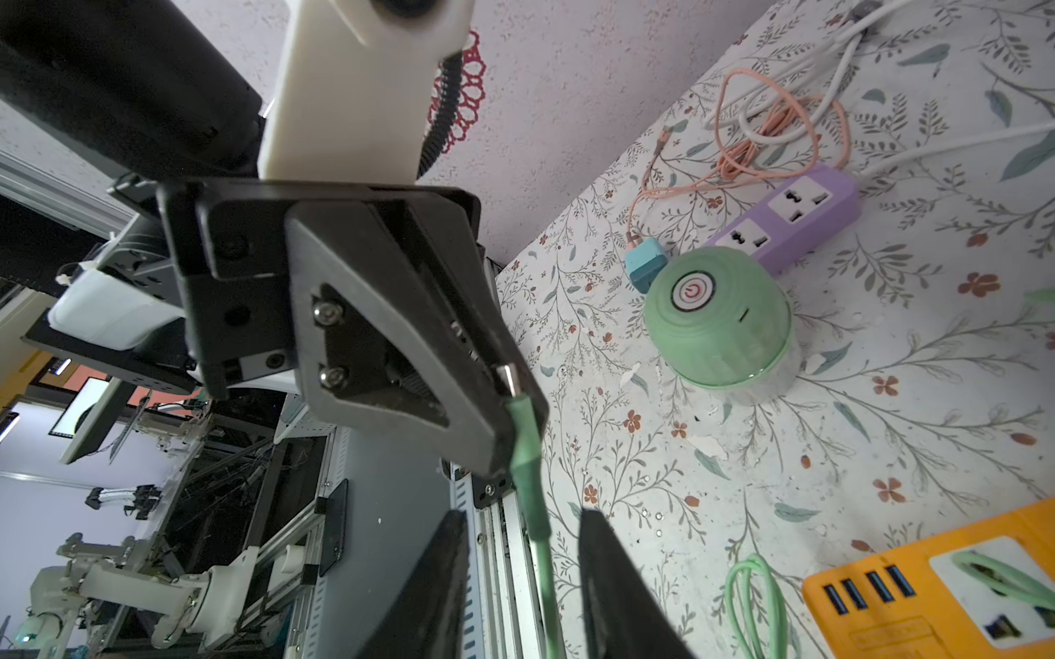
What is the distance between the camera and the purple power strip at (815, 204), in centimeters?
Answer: Around 29.7 cm.
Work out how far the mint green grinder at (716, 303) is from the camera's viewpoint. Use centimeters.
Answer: Approximately 23.1 cm.
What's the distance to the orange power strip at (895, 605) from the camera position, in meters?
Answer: I'd estimate 0.187 m.
